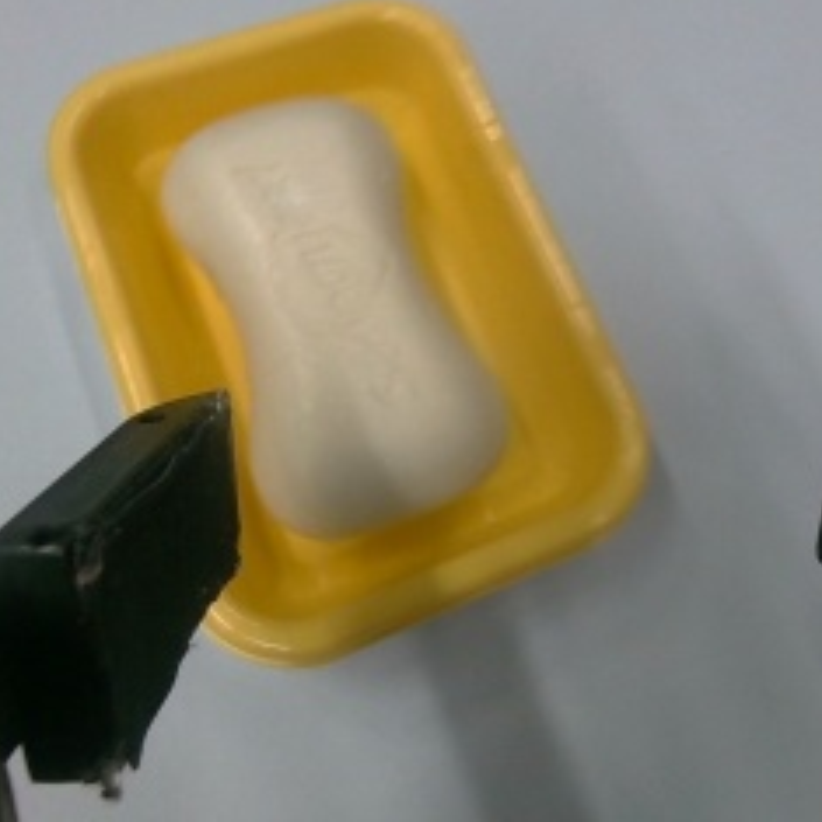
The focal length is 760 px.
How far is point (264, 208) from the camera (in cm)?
14.7
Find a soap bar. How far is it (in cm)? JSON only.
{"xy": [376, 407], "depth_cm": 13.9}
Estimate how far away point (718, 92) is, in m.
0.21
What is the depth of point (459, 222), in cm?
17.6
